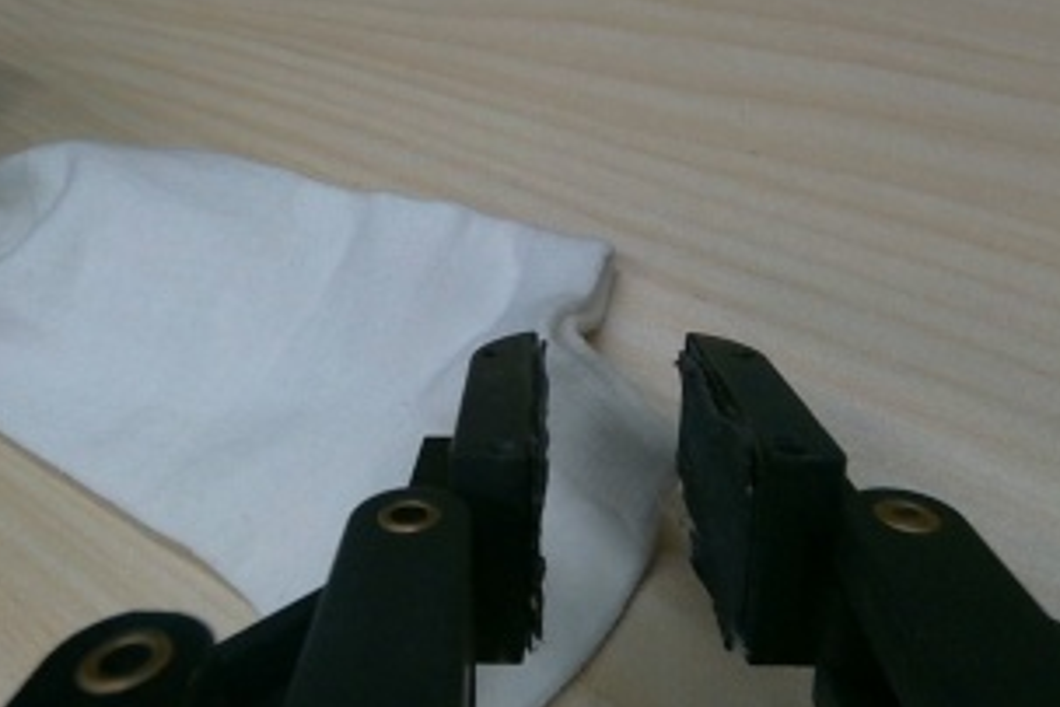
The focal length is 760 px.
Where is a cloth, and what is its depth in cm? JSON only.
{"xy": [204, 320], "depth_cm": 16.2}
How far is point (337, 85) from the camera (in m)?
0.188
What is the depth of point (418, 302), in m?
0.154
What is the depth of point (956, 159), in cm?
14.7
